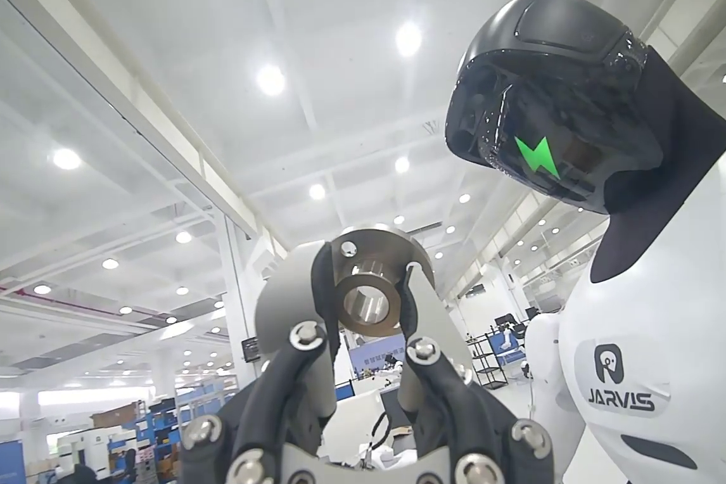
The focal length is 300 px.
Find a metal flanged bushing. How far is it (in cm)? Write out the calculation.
Location: (370, 258)
Opposite edges: (379, 225), (388, 335)
Apparent span = √((388 - 379)² + (335 - 225)²) = 110 px
Physical span ≈ 4.8 cm
Depth = focal length × physical span / apparent span = 300 × 4.8 / 110 = 13.1 cm
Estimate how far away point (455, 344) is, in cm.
9.2
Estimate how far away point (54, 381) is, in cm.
577.8
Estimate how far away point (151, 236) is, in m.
5.49
